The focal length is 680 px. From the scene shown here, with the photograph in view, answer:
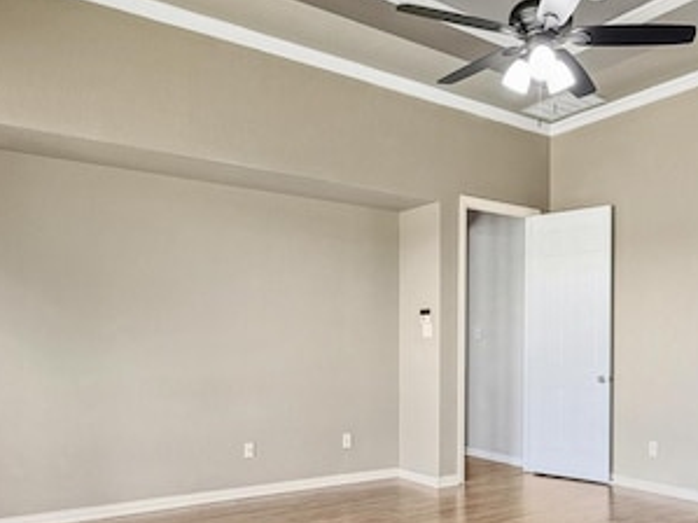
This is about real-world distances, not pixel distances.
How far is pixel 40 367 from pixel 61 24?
2156mm

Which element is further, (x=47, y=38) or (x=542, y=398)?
(x=542, y=398)

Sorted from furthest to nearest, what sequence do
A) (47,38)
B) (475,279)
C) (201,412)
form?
1. (475,279)
2. (201,412)
3. (47,38)

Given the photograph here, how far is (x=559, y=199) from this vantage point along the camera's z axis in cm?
646

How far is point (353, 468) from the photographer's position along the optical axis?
232 inches

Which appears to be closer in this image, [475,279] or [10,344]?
[10,344]

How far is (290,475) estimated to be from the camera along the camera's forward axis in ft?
18.5

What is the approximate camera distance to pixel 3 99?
434 centimetres

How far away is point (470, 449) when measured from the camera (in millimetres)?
7435

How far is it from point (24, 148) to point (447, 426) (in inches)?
144

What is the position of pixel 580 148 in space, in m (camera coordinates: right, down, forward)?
(2.21, -1.07, 6.27)

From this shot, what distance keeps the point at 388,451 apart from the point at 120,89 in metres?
3.57

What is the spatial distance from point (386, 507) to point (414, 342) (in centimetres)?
160

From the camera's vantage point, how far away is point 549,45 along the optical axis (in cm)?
304

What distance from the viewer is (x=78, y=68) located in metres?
4.56

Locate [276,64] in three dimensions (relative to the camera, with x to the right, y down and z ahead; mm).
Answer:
(-459, -1375, 5200)

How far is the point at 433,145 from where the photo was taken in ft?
19.3

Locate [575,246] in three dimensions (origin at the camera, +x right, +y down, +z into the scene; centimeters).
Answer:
(210, -14, 603)

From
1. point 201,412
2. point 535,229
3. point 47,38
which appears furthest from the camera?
point 535,229

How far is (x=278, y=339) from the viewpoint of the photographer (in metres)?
5.72

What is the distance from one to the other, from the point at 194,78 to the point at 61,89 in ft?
2.64

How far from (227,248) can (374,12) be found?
6.90 ft

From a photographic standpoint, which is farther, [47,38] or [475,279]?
[475,279]
